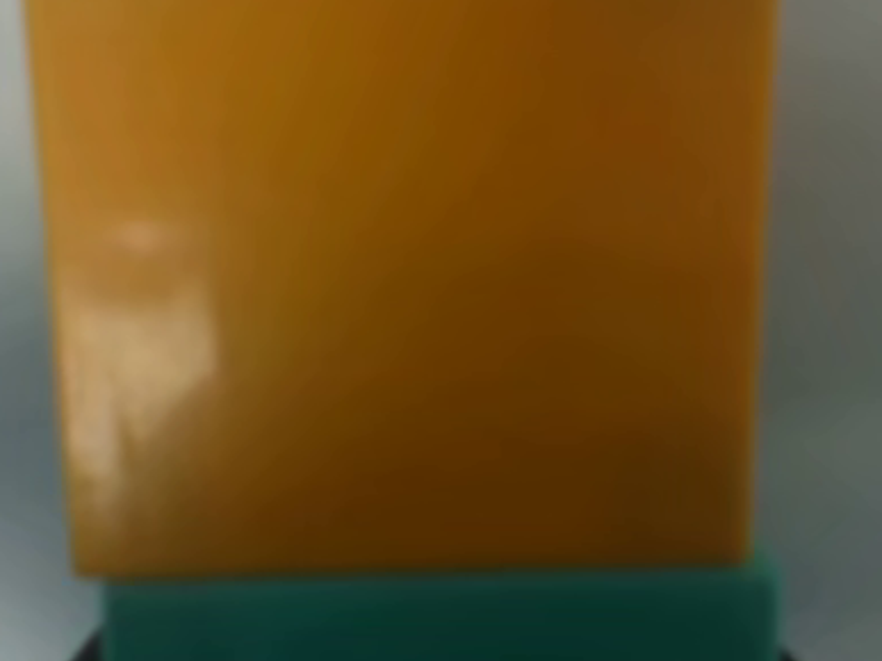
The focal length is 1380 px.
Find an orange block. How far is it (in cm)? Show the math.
Pixel: (406, 126)
Opposite edges: (45, 218), (763, 205)
Apparent span = √((763 − 45)² + (218 − 205)²) = 718 px
Physical span ≈ 4.5 cm
Distance = focal length × physical span / apparent span = 1380 × 4.5 / 718 = 8.6 cm
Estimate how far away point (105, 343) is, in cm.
9.0
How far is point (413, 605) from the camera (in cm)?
9.2
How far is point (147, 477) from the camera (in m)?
0.092
